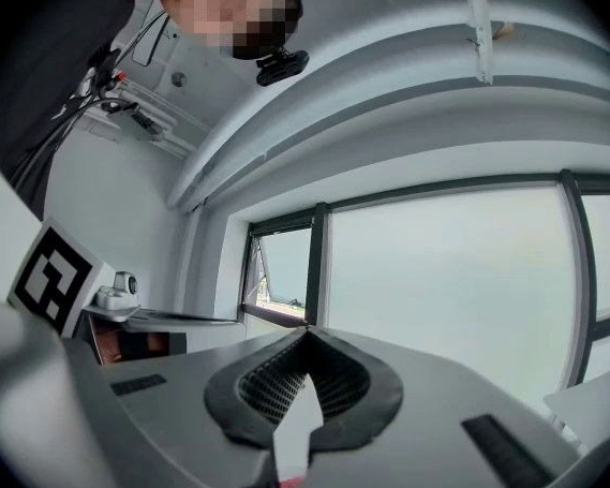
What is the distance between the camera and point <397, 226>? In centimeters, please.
~86.1 centimeters
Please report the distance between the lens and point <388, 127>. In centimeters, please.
~64.9 centimeters
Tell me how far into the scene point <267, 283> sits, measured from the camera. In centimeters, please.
~168.0 centimeters
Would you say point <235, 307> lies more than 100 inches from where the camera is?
no
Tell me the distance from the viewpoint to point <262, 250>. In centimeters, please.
~166.0 centimeters
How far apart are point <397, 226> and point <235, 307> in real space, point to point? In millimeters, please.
~1538 millimeters
